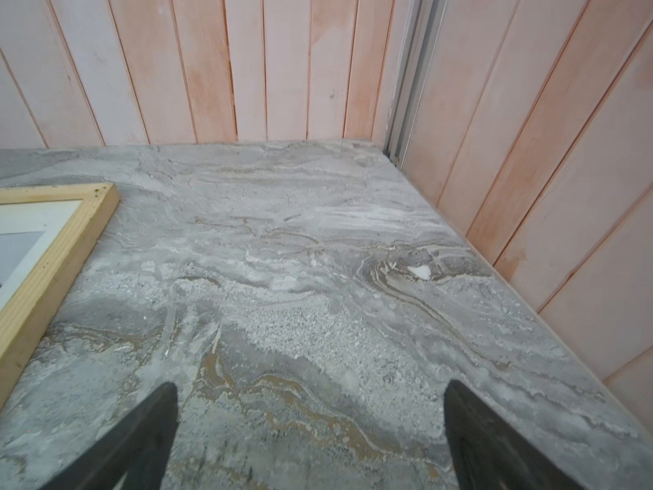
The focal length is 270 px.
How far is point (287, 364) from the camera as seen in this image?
189 millimetres

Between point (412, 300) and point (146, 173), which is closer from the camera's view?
point (412, 300)

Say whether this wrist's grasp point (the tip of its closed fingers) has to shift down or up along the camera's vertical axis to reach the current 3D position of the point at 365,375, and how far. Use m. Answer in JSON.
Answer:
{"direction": "down", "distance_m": 0.034}

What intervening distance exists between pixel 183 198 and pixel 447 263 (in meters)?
0.30

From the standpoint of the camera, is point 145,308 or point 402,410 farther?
point 145,308

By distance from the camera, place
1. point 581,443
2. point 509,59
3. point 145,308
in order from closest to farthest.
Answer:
point 581,443, point 145,308, point 509,59

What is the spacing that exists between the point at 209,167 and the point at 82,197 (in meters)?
0.15

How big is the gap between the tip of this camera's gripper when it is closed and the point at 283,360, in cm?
10.2

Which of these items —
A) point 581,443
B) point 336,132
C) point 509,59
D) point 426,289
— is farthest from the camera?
point 336,132

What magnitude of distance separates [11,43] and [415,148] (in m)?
0.58

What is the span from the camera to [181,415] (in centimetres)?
16.0

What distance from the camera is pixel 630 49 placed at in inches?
8.90

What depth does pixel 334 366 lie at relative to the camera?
7.57 inches

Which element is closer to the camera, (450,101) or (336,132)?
(450,101)

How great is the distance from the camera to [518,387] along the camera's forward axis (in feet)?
0.64

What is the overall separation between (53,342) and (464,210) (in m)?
0.46

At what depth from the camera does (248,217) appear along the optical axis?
0.30 metres

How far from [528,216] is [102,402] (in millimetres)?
405

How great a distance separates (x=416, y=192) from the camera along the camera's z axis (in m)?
0.38

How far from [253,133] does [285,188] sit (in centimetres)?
16.0

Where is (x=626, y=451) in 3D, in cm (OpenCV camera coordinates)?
(17.7, 11.4, 17.6)

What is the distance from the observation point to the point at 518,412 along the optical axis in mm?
184

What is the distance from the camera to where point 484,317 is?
9.27 inches

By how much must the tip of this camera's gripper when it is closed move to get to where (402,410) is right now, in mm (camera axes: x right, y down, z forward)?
(54, 48, 82)

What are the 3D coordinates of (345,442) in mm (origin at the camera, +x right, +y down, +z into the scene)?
(11, 106, 160)

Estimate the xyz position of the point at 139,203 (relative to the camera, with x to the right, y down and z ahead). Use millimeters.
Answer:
(-218, -45, 304)

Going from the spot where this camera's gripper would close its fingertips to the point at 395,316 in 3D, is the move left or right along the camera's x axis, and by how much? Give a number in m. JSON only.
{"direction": "right", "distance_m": 0.062}
